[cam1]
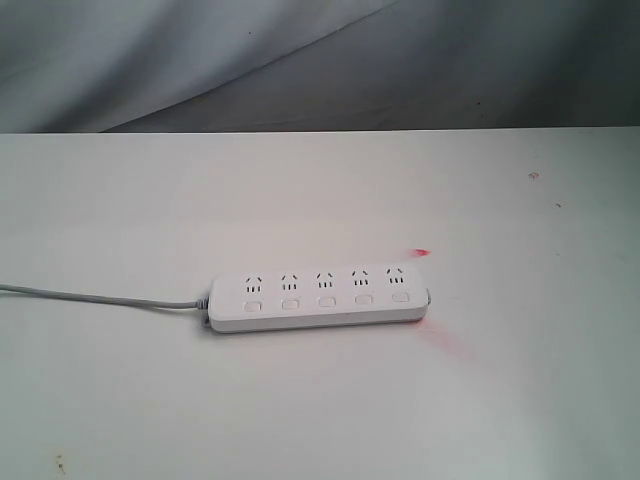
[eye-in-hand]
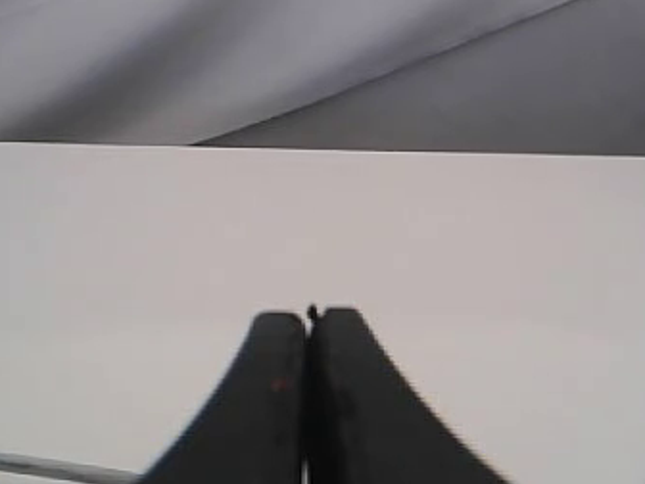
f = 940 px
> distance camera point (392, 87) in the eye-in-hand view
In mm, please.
895 mm.
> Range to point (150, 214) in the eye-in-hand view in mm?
586 mm.
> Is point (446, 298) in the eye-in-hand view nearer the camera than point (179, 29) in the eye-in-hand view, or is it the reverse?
Point (446, 298) in the eye-in-hand view.
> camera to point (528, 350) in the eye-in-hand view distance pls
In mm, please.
482 mm.
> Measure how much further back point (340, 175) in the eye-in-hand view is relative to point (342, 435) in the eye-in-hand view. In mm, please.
561 mm.
